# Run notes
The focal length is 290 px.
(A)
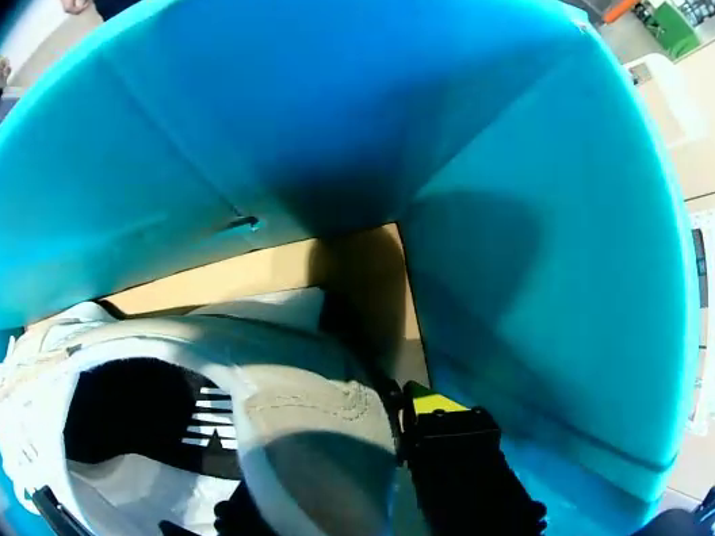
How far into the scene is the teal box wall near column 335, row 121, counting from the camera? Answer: 5.1 cm
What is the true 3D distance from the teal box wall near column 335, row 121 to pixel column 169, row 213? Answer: 5.4 cm
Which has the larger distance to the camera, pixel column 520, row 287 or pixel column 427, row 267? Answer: pixel column 427, row 267
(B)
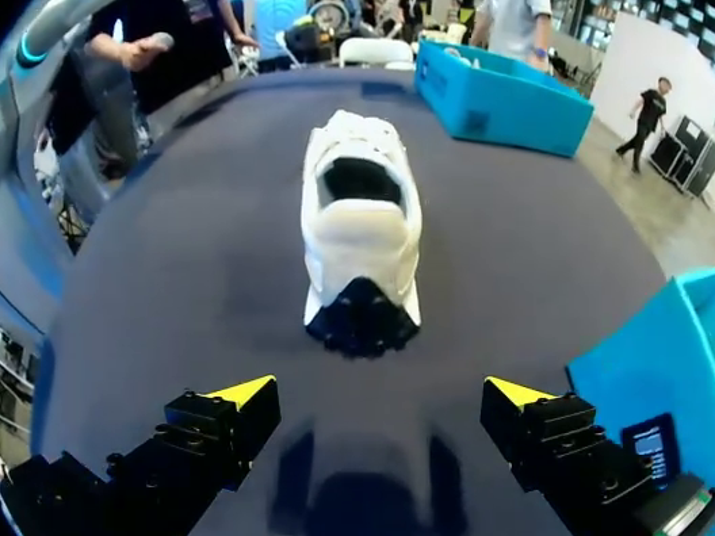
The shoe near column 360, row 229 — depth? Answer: 14.9 cm
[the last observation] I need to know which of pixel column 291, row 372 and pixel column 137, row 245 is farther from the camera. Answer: pixel column 137, row 245
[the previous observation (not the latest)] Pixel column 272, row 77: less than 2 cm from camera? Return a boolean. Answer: false
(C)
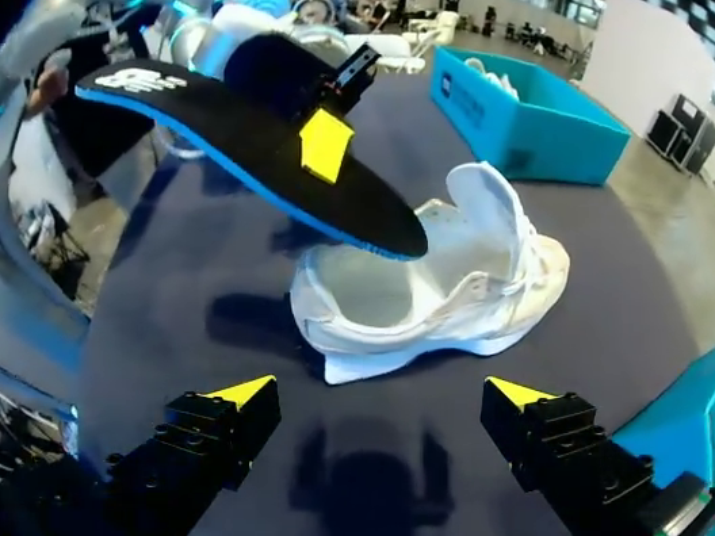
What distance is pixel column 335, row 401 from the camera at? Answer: 23.3 cm
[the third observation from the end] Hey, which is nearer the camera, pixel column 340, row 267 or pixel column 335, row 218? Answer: pixel column 335, row 218
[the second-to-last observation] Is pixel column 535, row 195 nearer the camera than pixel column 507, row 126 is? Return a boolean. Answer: true
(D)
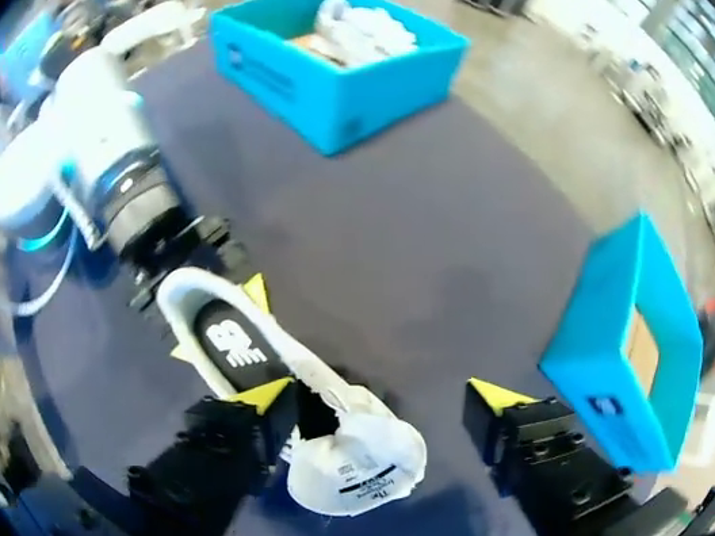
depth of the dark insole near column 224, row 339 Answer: 24.4 cm
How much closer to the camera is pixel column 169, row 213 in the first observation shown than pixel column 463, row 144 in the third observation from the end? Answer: 37.2 cm
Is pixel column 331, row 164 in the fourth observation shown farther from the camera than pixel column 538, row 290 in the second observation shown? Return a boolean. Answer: true
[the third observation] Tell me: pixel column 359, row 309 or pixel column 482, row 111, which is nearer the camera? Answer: pixel column 359, row 309
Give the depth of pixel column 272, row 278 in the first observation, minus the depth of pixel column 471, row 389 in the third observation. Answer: -8.7 cm
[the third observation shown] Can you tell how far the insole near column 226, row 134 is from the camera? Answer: 11.2 cm
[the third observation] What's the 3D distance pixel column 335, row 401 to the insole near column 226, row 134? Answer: 22.0 cm
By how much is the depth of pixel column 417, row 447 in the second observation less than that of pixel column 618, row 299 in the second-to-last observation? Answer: 10.0 cm
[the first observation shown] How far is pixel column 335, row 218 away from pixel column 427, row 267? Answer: 4.6 cm
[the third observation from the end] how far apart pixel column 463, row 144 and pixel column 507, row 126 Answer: 9.5 cm
